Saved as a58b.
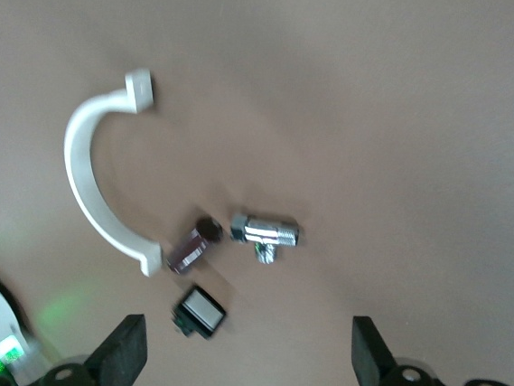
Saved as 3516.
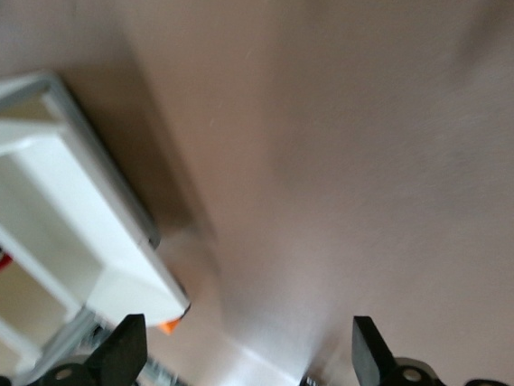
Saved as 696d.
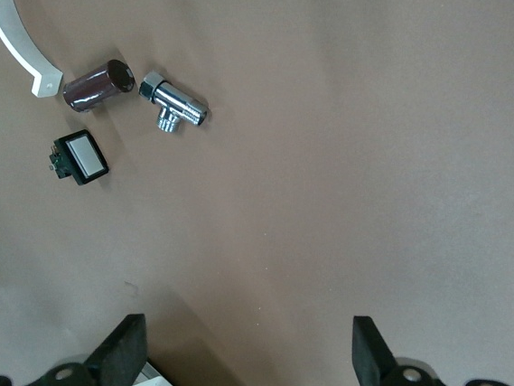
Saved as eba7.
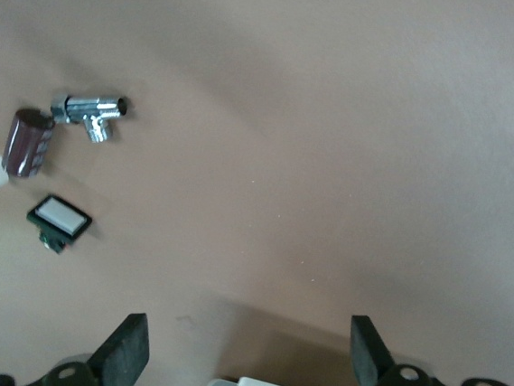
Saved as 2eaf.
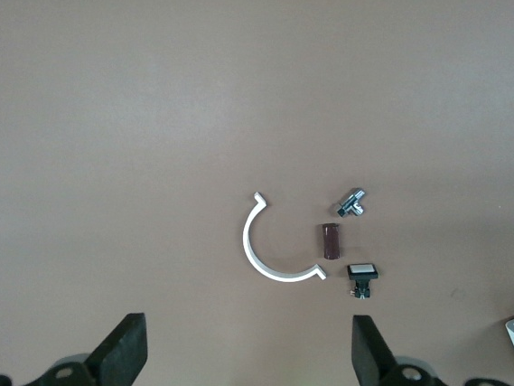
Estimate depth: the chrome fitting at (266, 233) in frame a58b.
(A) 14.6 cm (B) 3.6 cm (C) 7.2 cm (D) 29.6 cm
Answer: D
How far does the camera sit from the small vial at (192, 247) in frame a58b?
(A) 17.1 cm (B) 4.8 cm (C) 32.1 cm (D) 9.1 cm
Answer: C
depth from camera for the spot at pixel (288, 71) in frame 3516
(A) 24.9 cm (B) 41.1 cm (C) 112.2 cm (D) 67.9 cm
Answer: A
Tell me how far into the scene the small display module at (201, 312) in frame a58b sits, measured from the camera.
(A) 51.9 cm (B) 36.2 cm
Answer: B
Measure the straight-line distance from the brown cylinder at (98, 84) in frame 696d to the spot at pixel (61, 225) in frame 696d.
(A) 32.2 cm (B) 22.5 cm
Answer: B
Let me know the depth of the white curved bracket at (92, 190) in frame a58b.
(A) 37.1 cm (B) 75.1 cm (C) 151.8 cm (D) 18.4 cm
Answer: A
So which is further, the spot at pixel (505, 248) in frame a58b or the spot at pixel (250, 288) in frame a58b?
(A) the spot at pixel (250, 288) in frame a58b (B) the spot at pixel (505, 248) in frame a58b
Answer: A
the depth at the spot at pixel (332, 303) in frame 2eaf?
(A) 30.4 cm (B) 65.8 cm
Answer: B
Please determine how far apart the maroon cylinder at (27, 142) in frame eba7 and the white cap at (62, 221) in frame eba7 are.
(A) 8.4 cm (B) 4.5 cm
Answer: A
